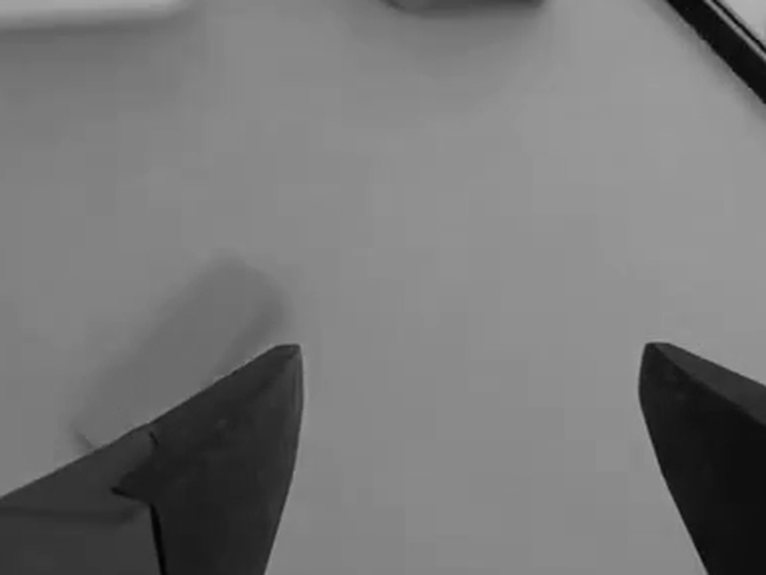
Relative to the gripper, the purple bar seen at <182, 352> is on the left.
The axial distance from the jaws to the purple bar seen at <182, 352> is 8.7 centimeters.
